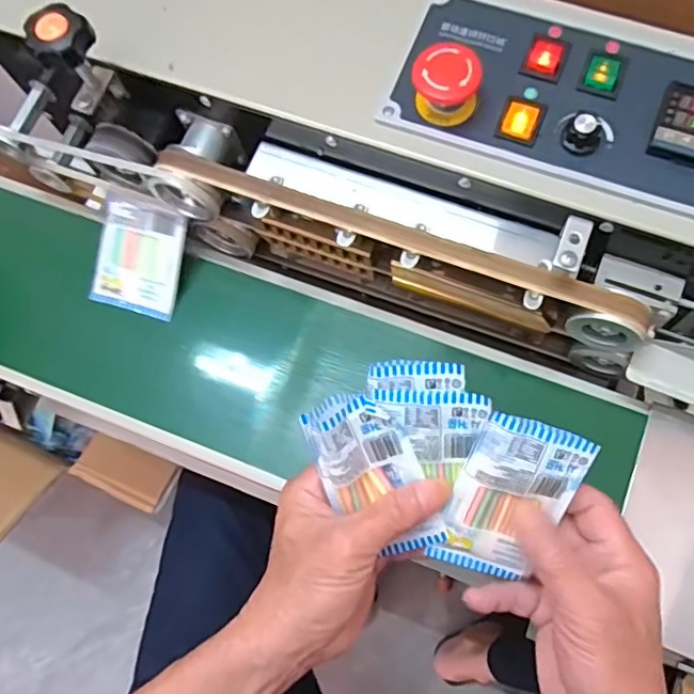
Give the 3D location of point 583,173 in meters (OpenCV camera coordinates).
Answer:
(0.142, -0.103, 0.362)

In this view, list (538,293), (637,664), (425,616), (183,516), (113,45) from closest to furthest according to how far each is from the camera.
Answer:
(637,664) < (538,293) < (113,45) < (183,516) < (425,616)

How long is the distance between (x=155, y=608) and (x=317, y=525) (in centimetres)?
32.5

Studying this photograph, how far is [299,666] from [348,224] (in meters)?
0.266

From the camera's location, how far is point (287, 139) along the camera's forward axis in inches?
16.42

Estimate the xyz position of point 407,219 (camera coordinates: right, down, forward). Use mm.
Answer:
(40, -81, 396)

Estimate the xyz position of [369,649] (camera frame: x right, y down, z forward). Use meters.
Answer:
(0.040, 0.497, 0.975)

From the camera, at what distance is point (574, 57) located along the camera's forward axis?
37.8 cm

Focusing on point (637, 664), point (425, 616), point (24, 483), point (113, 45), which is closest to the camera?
point (637, 664)

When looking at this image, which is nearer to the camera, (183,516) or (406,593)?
(183,516)

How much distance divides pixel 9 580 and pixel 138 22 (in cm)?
97.9

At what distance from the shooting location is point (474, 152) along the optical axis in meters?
0.375

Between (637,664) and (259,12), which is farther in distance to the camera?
(259,12)

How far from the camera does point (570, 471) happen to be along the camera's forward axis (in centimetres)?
32.8

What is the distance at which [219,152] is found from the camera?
43.8 cm

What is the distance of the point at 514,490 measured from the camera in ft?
1.102

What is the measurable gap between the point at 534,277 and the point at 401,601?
0.783 metres

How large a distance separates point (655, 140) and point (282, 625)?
1.132 ft

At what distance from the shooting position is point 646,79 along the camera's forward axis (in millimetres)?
369

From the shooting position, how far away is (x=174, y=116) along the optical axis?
17.15 inches

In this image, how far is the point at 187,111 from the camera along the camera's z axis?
1.428 ft

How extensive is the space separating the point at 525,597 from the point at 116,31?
441mm

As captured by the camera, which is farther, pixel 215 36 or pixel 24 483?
pixel 24 483
